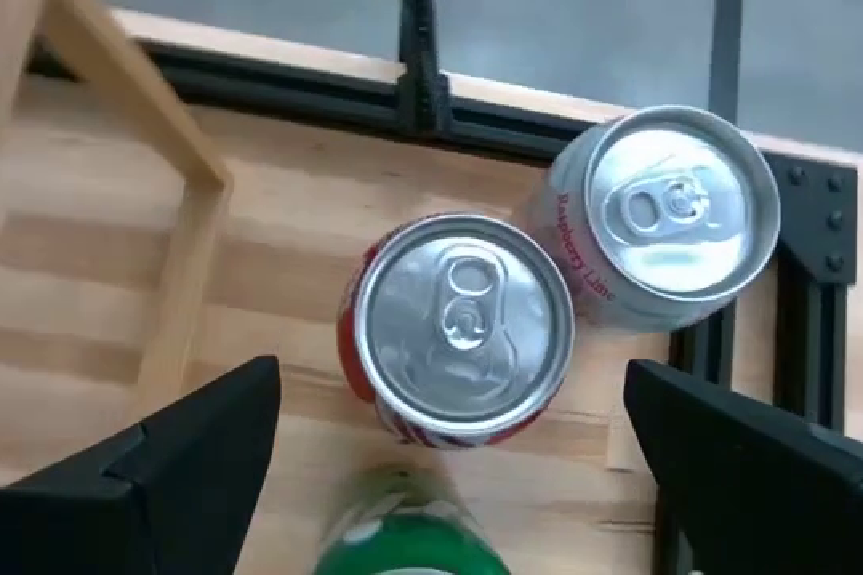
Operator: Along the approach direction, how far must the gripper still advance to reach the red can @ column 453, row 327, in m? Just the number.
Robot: 0.022
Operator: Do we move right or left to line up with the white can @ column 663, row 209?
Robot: right
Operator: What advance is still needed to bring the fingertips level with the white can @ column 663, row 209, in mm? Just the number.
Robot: 42
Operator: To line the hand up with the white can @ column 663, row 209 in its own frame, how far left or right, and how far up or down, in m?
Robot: right by 0.056 / up by 0.027
